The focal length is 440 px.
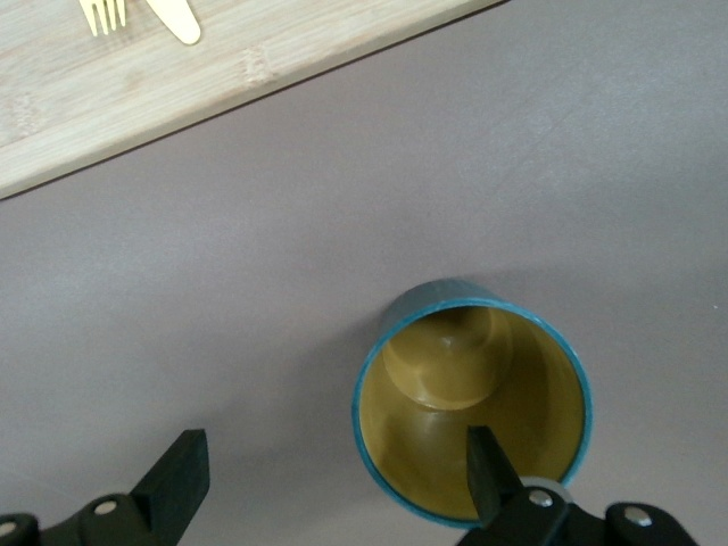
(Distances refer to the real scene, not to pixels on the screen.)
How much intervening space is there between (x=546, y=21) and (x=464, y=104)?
0.190 ft

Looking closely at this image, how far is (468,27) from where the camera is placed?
22.7 cm

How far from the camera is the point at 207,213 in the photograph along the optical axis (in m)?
0.249

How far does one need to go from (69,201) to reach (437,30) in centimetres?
23.0

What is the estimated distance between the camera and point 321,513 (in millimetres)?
255

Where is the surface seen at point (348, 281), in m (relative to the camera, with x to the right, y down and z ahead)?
(-0.010, 0.004, 0.244)

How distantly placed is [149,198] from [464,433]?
21.5 cm

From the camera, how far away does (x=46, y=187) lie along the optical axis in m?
0.258

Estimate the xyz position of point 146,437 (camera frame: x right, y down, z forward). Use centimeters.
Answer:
(-13.3, 9.8, 26.3)

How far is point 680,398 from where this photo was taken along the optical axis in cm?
23.2

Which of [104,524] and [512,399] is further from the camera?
[512,399]

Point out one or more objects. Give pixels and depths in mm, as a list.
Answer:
- cup [472,415]: 230 mm

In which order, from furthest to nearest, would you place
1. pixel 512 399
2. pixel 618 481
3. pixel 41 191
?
pixel 41 191, pixel 618 481, pixel 512 399

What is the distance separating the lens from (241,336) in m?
0.252

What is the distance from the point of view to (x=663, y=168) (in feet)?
0.735

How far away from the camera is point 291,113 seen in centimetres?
24.0

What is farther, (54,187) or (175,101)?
(54,187)

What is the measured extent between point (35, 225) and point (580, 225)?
311 mm
